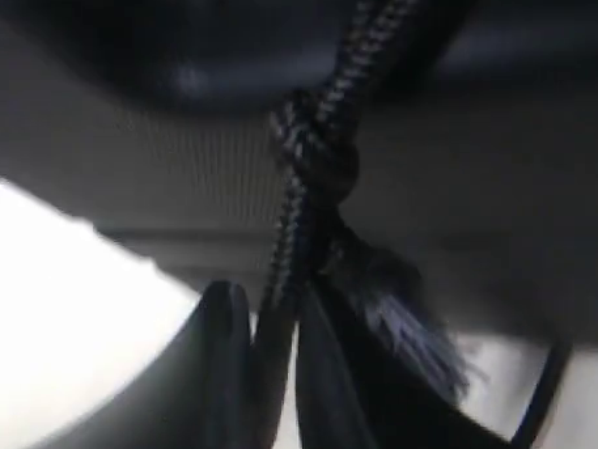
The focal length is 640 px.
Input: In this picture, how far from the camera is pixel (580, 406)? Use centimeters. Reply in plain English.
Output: From the viewpoint of this photo, pixel (580, 406) is 24.6 cm away.
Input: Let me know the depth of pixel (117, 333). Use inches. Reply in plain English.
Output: Measured from the camera, pixel (117, 333) is 14.6 in away.
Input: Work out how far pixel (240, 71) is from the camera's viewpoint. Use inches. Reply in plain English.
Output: Pixel (240, 71) has a depth from the camera of 4.5 in.
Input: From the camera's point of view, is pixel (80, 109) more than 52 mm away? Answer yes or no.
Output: Yes.
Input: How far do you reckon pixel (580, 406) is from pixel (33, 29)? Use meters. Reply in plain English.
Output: Pixel (33, 29) lies at a distance from pixel (580, 406) of about 0.225 m.
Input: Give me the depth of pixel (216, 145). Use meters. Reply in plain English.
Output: The estimated depth of pixel (216, 145) from the camera is 0.132 m.
